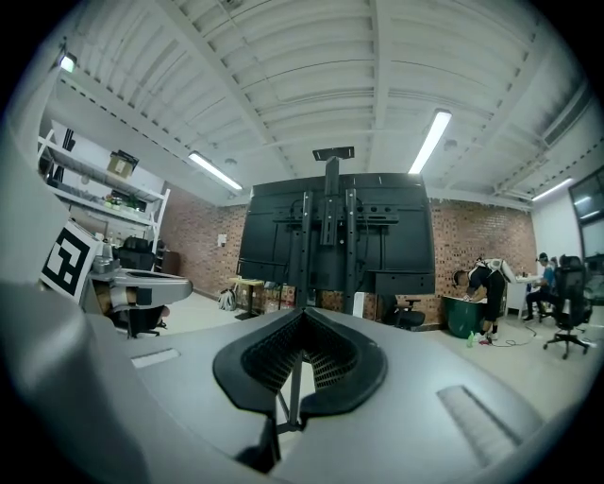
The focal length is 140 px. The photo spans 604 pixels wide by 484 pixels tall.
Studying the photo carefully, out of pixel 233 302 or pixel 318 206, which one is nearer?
pixel 318 206

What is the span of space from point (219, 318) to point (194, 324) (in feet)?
1.51

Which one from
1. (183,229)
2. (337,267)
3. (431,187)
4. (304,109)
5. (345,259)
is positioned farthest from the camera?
(183,229)

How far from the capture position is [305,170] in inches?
100.95

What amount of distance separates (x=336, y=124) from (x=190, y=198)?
481.3 centimetres

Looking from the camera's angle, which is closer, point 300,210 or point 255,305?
point 300,210

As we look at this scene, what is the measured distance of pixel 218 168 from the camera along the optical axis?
6.288 feet

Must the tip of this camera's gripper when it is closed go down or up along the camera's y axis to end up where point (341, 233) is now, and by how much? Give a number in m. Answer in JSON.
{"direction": "up", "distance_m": 0.091}

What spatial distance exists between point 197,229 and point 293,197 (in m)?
3.93

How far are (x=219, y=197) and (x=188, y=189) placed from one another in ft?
2.71

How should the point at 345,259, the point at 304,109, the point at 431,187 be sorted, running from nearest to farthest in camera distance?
the point at 345,259
the point at 304,109
the point at 431,187

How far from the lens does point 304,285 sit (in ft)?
2.00

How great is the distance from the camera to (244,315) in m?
2.33

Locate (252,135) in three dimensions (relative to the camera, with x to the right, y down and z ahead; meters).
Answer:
(-0.753, -1.516, 1.712)

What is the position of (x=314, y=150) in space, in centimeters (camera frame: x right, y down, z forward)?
(6.3, -55.6, 79.3)

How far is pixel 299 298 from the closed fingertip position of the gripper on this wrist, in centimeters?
53.4

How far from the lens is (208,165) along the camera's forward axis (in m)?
1.78

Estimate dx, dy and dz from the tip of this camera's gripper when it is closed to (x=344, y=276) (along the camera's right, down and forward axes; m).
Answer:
(0.177, 0.098, 0.468)

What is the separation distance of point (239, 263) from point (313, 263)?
1.671ft

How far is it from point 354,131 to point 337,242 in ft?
5.06

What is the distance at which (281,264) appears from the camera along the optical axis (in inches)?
30.94

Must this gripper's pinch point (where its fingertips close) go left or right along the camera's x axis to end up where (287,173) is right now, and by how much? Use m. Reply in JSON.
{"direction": "left", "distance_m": 0.300}

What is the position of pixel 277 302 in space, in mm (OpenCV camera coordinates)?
(-422, 973, 2121)

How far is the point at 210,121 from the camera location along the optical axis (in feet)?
4.53

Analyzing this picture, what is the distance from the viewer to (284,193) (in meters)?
0.90

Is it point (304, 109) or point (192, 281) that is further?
point (192, 281)

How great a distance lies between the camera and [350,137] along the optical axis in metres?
1.71
